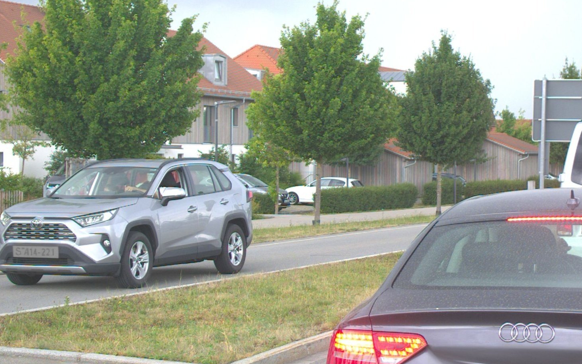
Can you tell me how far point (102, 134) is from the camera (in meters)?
30.3

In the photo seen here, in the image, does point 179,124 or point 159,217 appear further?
point 179,124

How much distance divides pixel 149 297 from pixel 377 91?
27.4 meters

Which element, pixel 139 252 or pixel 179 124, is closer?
pixel 139 252

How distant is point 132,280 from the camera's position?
16.9 meters

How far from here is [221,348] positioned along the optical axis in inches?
407

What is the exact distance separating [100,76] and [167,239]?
13.0m

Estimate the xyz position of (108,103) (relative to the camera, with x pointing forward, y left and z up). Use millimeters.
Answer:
(29801, 3958, 1695)

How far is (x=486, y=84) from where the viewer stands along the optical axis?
5237cm

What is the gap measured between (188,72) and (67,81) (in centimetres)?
270

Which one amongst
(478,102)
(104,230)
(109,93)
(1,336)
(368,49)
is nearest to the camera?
(1,336)

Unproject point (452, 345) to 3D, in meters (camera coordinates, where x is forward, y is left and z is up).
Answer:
(4.74, -0.56, -0.56)

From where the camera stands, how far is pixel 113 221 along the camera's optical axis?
16.7m

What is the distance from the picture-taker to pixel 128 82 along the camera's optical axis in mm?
29684

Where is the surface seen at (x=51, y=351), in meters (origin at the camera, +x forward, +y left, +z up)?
(10.67, 1.86, -1.31)

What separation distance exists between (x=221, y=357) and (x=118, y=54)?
67.9ft

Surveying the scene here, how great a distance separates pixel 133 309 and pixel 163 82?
16.8m

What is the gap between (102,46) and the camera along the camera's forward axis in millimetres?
29892

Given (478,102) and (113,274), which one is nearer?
(113,274)

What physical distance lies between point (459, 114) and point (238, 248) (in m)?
33.5

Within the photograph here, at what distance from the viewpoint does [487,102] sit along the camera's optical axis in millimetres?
52357

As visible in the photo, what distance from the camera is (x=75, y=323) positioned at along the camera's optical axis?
12.6 m

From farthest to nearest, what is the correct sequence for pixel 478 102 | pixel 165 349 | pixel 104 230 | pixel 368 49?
pixel 478 102 > pixel 368 49 > pixel 104 230 > pixel 165 349
